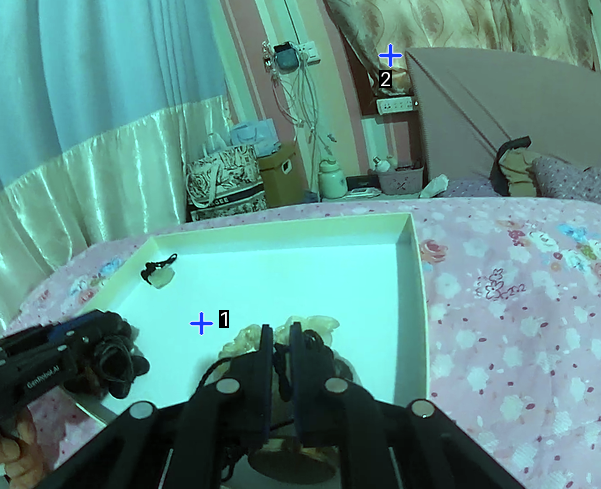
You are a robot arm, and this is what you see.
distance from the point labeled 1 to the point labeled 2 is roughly 111.4 cm
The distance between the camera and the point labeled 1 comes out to 23.1 cm.
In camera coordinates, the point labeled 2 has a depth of 87.0 cm.
